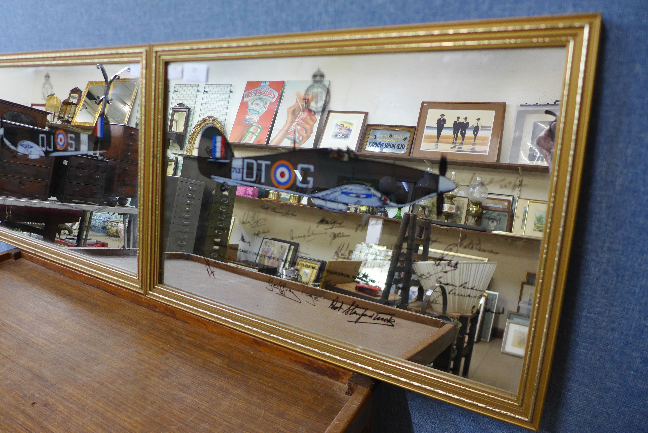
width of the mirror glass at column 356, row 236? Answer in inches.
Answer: The span of the mirror glass at column 356, row 236 from edge to edge is 21 in.
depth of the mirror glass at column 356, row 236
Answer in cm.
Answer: The mirror glass at column 356, row 236 sits 73 cm from the camera.
